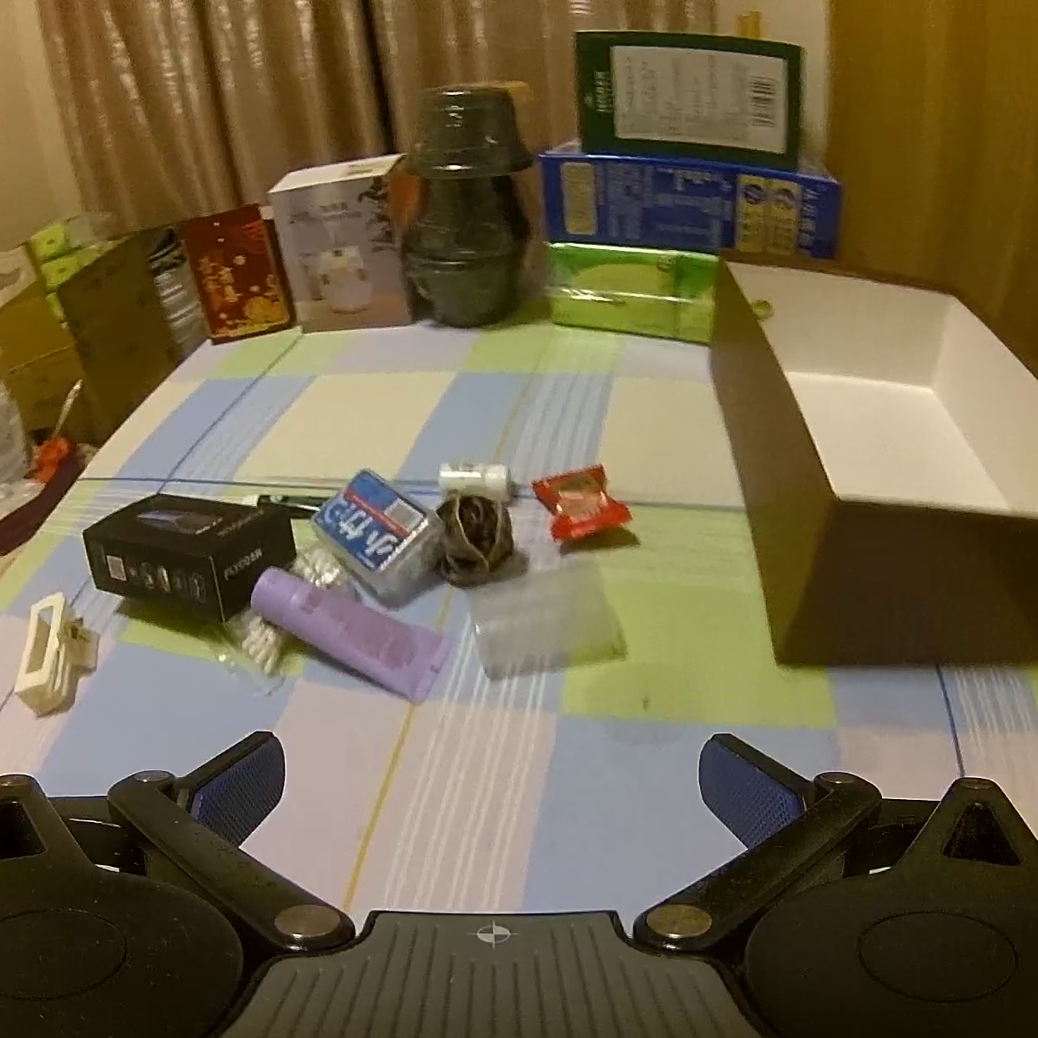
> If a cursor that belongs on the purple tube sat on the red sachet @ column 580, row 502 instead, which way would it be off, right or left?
right
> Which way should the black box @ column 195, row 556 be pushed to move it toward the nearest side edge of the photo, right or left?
left
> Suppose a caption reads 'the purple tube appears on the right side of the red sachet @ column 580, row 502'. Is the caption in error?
yes
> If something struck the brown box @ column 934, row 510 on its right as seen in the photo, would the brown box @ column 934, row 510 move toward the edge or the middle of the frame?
the middle
